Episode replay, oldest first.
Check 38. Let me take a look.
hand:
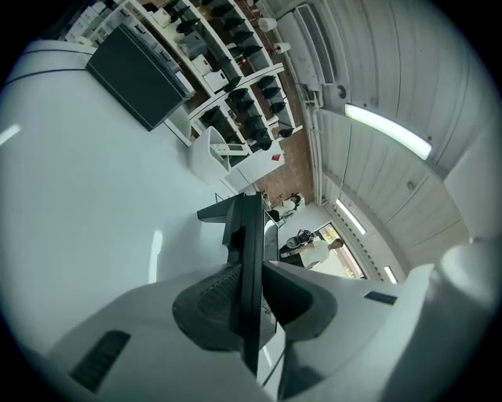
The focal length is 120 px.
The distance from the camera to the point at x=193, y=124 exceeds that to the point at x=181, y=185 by 1.16 m.
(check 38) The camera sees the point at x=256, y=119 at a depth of 1.51 m.
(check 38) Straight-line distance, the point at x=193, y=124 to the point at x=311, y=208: 5.24 m.
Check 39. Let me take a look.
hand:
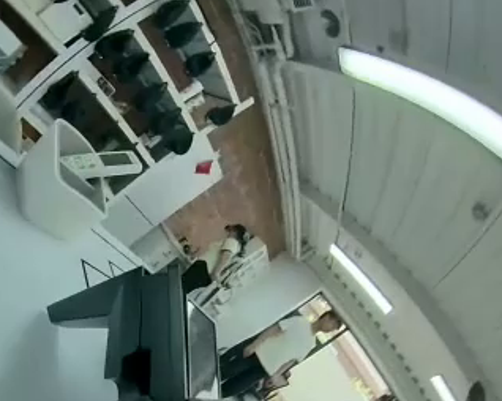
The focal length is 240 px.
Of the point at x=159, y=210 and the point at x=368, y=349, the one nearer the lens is the point at x=159, y=210.
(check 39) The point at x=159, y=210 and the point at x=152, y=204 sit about 0.13 m from each other.
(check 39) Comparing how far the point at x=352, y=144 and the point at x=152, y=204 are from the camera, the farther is the point at x=352, y=144.
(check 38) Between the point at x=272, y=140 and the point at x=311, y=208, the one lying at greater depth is the point at x=311, y=208.
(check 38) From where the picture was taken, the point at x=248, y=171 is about 2.29 m away.
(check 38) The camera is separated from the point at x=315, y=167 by 3.37 m.
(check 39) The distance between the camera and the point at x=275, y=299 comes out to 4.98 m.
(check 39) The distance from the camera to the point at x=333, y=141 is 3.18 m.
